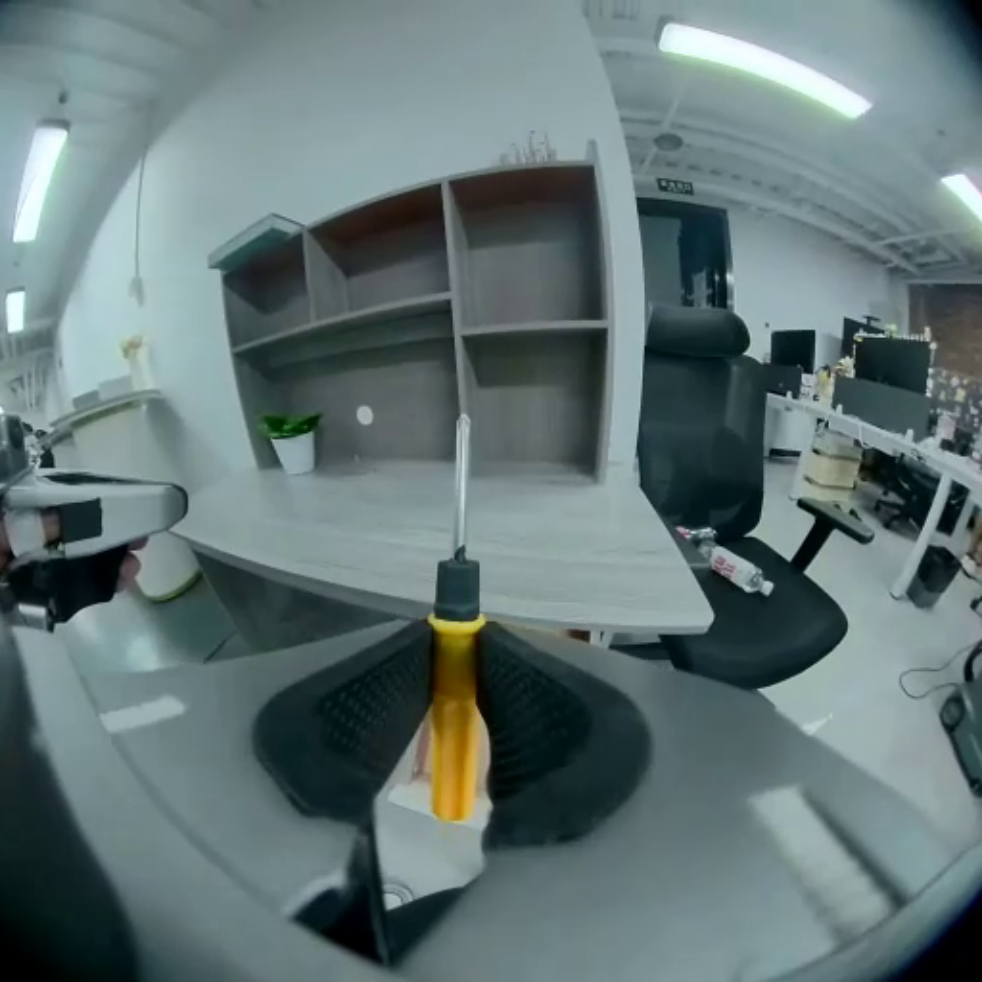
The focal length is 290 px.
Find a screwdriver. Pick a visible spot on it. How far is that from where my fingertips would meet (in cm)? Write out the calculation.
Where the fingertips would meet: at (442, 615), depth ≈ 10.7 cm
Screwdriver: at (457, 618), depth ≈ 10.4 cm
Forward = object depth − fingertip depth = 10.4 − 10.7 = -0.3 cm
Right of the fingertips ≈ 0.6 cm
Down from the fingertips ≈ 0.0 cm
Total distance = √(forward² + right² + down²) = √((-0.3)² + 0.6² + 0.0²) = 0.7 cm
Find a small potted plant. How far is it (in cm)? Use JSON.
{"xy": [292, 434], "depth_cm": 62.9}
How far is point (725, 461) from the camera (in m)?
0.697
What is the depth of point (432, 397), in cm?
66.0
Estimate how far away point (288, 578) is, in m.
0.331
